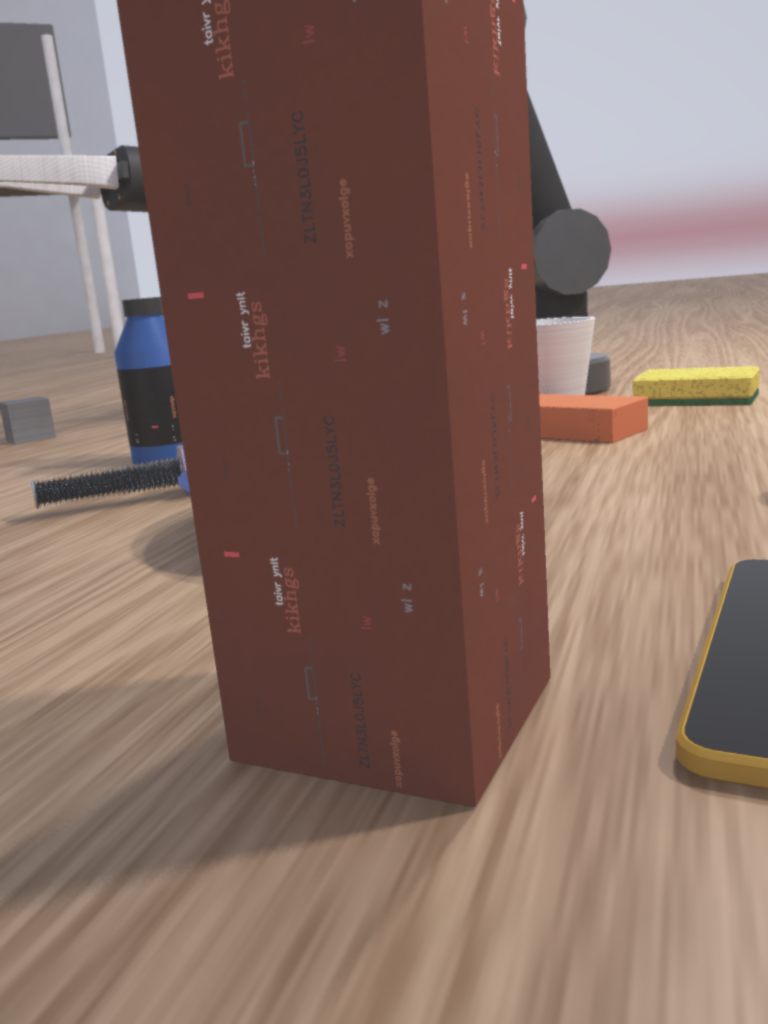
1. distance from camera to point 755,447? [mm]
558
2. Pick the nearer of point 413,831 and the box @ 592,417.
point 413,831
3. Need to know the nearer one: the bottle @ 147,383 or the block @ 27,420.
bottle
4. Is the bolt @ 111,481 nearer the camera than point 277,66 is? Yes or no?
no
